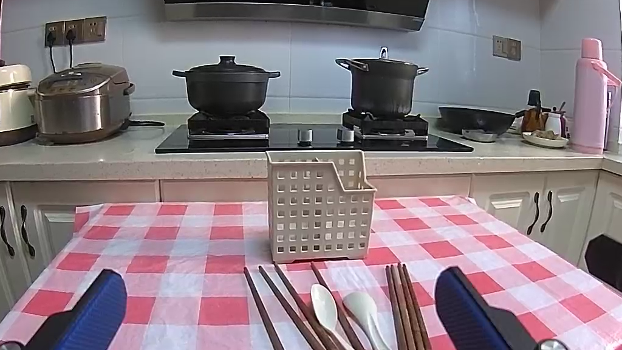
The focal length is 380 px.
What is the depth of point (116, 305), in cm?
10.6
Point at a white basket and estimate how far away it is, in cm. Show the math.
Location: (321, 194)
Endpoints: (268, 207), (372, 204)
Size in the image = √((372 - 268)² + (207 - 204)²) = 104 px
Actual size ≈ 14.5 cm
Distance from the camera = focal length · actual size / size in the image = 380 · 14.5 / 104 = 53.0 cm
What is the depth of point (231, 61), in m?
1.00
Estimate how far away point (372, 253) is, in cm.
55.2
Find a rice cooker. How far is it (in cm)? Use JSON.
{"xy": [0, 115], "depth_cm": 86.2}
